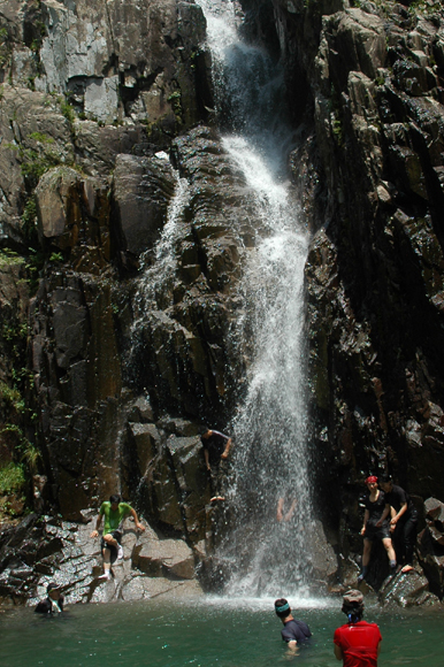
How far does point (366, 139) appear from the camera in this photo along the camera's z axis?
50.8ft

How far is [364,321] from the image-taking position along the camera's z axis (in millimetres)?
15509

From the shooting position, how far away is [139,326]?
18.9 meters

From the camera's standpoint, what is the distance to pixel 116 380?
60.8 ft

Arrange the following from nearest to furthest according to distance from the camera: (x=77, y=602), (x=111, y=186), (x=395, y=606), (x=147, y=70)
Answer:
(x=395, y=606)
(x=77, y=602)
(x=111, y=186)
(x=147, y=70)

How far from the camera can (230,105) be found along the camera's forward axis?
87.7 feet

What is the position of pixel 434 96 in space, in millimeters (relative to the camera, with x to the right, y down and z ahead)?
(5123, -5740, 15006)

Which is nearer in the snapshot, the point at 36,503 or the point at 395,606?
the point at 395,606

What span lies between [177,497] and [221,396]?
281 centimetres

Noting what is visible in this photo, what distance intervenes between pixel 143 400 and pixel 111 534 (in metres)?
3.88

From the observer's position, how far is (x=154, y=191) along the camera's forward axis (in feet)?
67.8

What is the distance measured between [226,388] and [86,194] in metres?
7.67

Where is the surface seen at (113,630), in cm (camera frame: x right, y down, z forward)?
(-202, 547, 1232)

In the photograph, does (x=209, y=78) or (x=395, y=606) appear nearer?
(x=395, y=606)

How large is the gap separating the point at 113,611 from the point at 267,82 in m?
22.3

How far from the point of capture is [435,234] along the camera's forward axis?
14029 millimetres

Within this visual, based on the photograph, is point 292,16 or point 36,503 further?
point 292,16

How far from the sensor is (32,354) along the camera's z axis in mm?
18611

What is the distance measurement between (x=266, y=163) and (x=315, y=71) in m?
5.07

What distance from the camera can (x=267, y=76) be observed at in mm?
27918

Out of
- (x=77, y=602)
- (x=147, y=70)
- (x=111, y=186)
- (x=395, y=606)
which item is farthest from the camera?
(x=147, y=70)

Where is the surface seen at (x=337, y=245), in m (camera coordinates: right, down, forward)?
(3.09, -2.37, 16.96)

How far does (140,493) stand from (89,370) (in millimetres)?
3697
